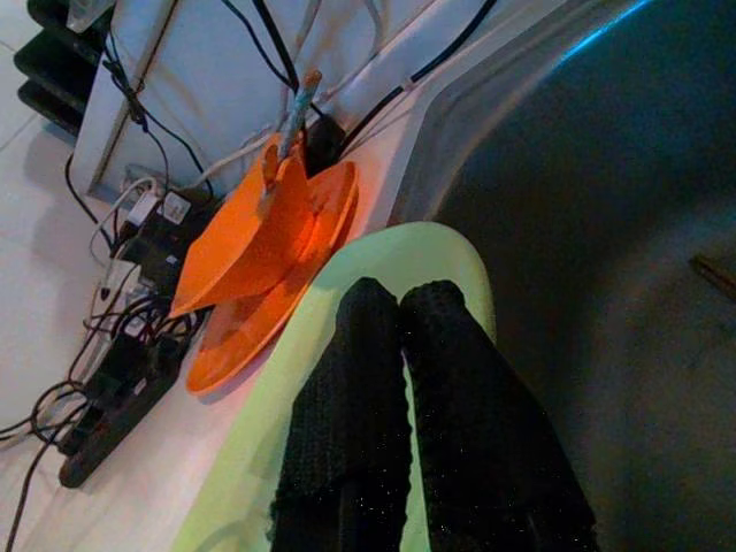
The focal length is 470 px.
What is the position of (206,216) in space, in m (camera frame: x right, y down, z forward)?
(-0.219, -0.075, 0.653)

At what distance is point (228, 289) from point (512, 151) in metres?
0.208

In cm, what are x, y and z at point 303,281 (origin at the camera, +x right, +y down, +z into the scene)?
(-4.4, 0.7, 34.0)

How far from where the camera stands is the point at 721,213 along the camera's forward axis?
0.960 feet

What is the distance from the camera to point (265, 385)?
0.878 ft

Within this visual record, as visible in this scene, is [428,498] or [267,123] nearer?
[428,498]

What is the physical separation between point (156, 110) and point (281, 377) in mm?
419

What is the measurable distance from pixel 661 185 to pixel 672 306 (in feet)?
0.283

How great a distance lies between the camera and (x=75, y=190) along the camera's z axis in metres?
0.775

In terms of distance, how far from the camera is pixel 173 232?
2.083ft

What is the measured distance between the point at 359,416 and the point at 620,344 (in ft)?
0.985

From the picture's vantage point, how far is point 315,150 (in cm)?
47.2

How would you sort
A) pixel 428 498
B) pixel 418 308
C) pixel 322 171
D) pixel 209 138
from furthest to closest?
pixel 209 138
pixel 322 171
pixel 418 308
pixel 428 498

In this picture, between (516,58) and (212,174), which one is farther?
(212,174)

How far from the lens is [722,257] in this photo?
0.988ft

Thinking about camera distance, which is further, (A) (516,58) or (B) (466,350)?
(A) (516,58)

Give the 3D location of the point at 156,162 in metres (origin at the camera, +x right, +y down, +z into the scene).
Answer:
(-0.286, -0.150, 0.649)

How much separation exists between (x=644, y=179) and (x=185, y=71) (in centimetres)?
42.3

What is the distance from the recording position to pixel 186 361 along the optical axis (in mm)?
510

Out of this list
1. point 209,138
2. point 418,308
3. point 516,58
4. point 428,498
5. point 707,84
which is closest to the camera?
point 428,498

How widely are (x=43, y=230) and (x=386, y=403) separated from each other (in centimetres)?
84.3

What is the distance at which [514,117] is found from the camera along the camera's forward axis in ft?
0.875

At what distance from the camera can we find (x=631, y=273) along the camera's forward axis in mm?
314
